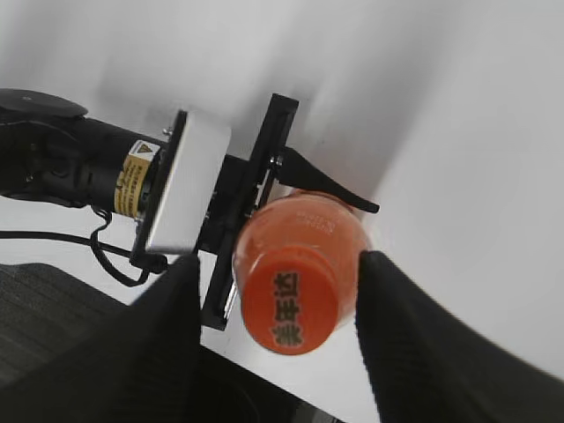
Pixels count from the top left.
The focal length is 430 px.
Where along the depth axis is the cap located at (288, 302), counting from the camera?
Answer: Approx. 12 cm
